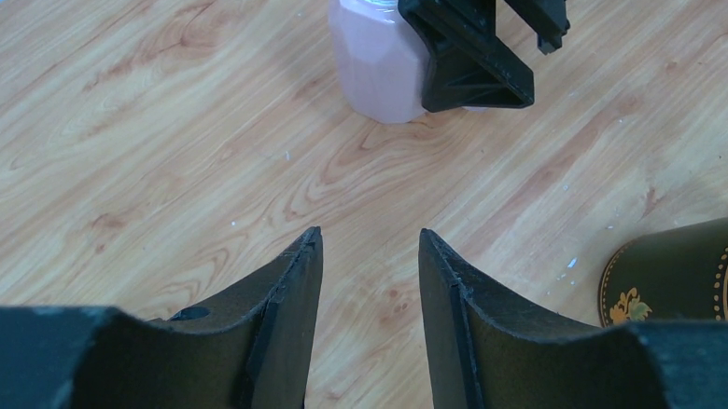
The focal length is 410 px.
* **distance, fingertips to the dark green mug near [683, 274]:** 16 centimeters
